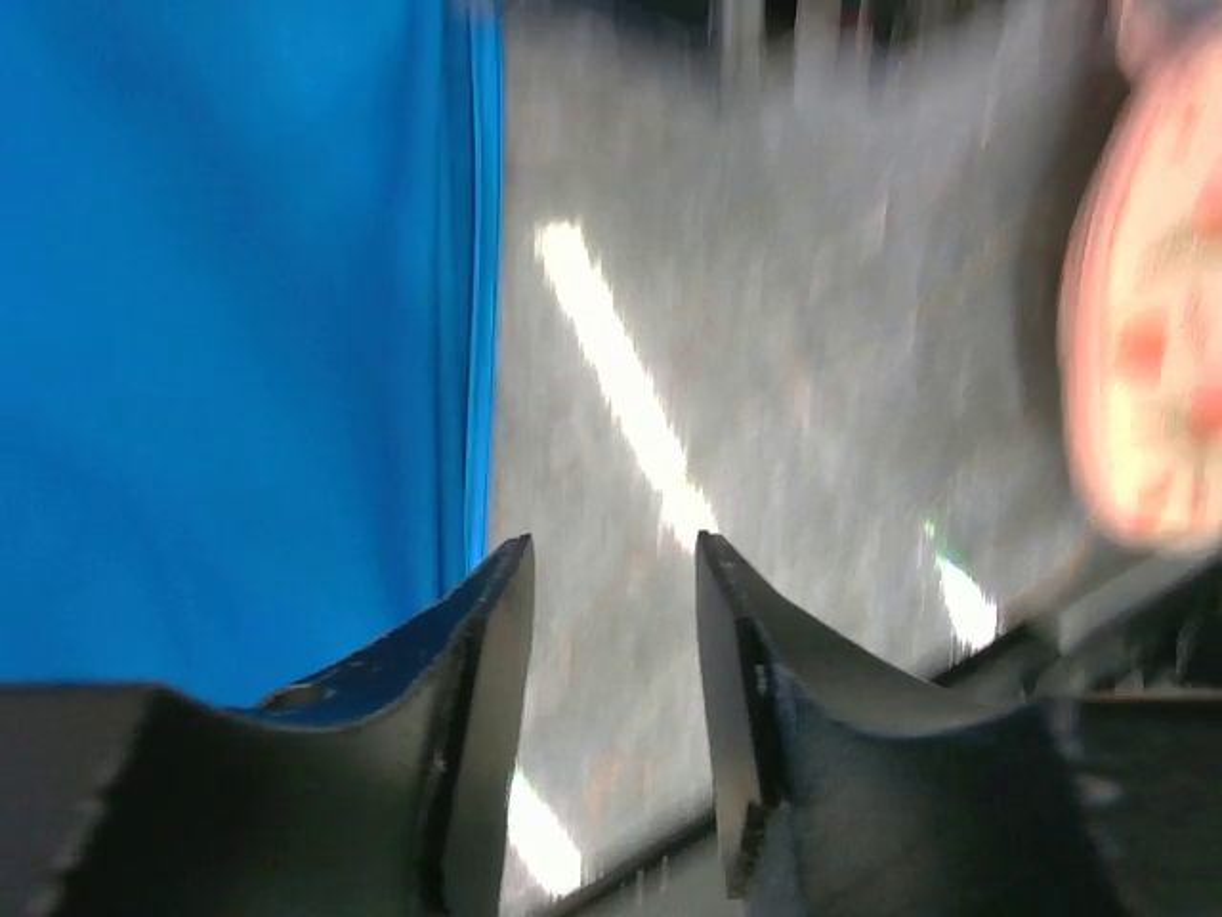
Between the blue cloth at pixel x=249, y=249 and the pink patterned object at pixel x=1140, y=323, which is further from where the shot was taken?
The pink patterned object
